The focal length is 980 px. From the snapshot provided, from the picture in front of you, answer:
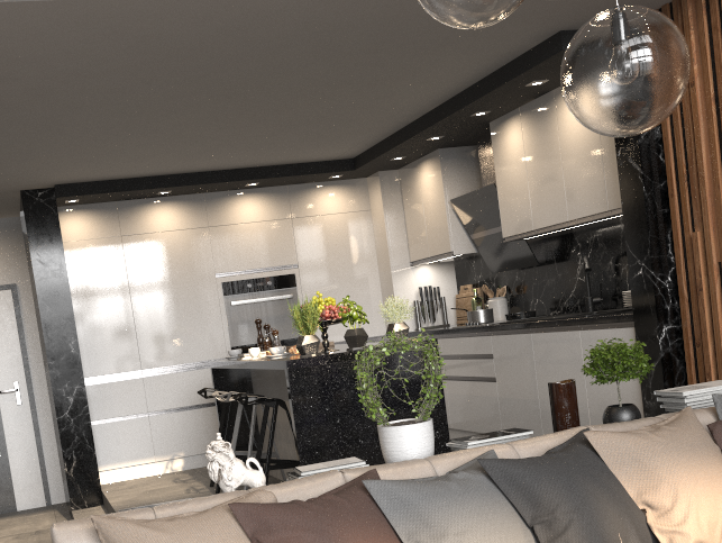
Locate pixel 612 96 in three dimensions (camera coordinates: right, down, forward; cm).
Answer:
(46, -31, 189)

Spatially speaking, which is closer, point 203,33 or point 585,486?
point 585,486

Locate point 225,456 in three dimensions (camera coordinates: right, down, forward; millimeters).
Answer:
(-490, 665, 3479)

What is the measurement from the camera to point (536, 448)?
3.52 m

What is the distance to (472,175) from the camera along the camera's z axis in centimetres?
800

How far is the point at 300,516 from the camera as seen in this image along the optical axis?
115 inches

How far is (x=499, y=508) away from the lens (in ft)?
10.2

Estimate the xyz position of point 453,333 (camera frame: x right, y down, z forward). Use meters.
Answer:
(0.70, 0.48, 7.55)

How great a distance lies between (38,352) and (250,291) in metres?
2.12

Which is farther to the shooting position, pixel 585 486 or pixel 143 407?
pixel 143 407

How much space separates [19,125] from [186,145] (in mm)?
1455

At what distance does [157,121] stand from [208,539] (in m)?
3.68

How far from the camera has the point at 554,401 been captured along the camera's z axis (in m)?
3.98

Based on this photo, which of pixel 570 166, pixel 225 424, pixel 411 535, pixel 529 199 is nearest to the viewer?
pixel 411 535

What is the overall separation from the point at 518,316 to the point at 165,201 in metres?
3.11

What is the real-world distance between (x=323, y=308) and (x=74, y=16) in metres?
2.39

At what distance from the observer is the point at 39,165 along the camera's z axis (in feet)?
22.3

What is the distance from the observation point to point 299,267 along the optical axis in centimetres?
866

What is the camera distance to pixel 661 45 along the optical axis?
1.87 meters

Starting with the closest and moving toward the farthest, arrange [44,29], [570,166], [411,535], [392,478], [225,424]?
1. [411,535]
2. [392,478]
3. [44,29]
4. [570,166]
5. [225,424]

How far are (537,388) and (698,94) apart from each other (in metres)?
2.22

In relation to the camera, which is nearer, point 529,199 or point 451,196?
point 529,199

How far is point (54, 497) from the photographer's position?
28.9 ft
